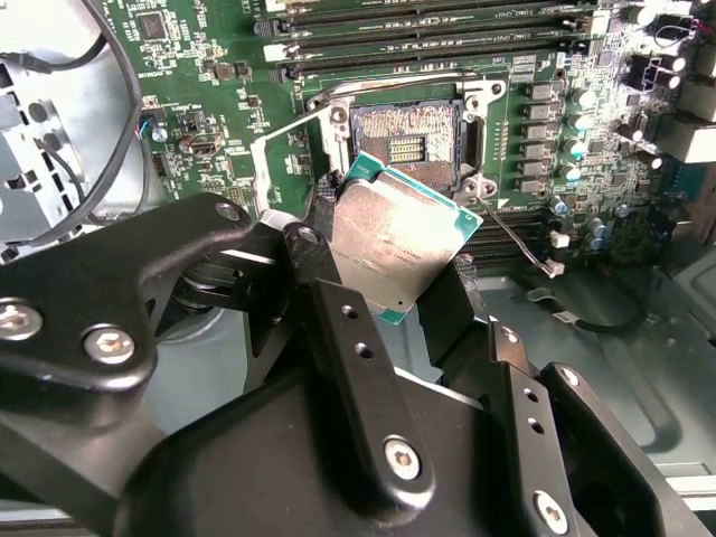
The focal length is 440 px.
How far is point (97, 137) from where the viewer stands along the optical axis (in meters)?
0.253

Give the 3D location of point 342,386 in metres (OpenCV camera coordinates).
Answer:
(-0.002, 0.019, 0.071)

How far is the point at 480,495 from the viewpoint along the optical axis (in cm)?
7.1

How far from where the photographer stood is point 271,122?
23.8 cm

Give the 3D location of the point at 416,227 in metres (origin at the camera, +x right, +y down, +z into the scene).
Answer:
(0.019, -0.012, 0.141)

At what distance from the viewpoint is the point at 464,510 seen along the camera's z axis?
6.7 centimetres

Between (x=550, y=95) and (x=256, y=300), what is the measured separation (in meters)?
0.196

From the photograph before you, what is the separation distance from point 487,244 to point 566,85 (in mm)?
99

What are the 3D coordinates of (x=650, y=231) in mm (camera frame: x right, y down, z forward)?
(183, -22, 273)

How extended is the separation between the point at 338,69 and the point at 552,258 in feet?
0.550

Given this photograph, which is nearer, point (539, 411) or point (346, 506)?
point (346, 506)

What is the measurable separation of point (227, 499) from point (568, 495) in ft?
0.173

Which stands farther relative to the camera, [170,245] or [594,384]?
[594,384]

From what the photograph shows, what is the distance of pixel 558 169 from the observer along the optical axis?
0.825 feet

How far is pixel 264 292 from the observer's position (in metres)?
0.116

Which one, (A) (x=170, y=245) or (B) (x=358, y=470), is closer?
(B) (x=358, y=470)

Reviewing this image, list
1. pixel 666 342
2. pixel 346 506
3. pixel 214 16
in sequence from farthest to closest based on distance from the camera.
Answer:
pixel 666 342 > pixel 214 16 > pixel 346 506

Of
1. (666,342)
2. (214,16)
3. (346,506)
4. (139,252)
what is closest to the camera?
(346,506)

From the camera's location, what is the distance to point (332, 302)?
0.090m

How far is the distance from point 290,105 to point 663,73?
187 mm

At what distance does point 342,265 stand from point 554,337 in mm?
159

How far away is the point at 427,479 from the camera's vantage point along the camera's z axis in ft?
0.204

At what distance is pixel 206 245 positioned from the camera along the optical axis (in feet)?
0.318
